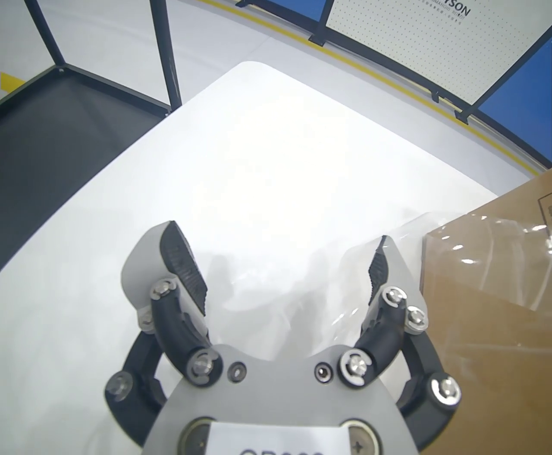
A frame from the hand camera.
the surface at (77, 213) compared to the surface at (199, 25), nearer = the surface at (77, 213)
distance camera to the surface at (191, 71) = 118.5 cm
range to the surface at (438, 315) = 16.4 cm
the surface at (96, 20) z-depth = 117.6 cm
